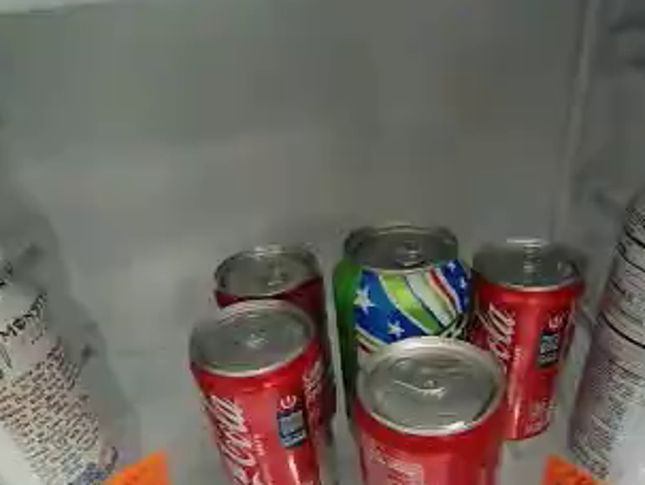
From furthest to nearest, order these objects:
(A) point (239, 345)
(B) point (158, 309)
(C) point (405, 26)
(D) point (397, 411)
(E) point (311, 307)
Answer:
(B) point (158, 309), (C) point (405, 26), (E) point (311, 307), (A) point (239, 345), (D) point (397, 411)

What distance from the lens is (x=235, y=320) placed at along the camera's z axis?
0.233 m

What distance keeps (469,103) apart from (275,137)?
13.4 cm

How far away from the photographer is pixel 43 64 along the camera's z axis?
0.354m

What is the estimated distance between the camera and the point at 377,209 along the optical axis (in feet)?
1.301

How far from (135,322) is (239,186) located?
0.143 m

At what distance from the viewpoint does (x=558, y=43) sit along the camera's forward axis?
1.177ft

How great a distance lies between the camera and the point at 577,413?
240 mm

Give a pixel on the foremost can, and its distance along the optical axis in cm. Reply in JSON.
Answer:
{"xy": [433, 481], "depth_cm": 16.3}

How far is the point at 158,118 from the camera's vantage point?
0.368 m

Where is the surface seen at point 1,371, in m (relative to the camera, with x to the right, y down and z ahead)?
(-0.103, 0.042, 0.164)

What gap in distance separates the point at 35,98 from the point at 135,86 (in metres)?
0.062

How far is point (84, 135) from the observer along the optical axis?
37.0 centimetres

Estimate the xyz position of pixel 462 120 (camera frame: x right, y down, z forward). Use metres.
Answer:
(0.098, -0.081, 0.375)

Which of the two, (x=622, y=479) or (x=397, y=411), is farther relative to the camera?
(x=622, y=479)

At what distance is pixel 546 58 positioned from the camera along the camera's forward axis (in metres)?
0.361

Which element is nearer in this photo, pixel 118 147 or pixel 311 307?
pixel 311 307

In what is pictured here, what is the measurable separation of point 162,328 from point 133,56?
0.194m
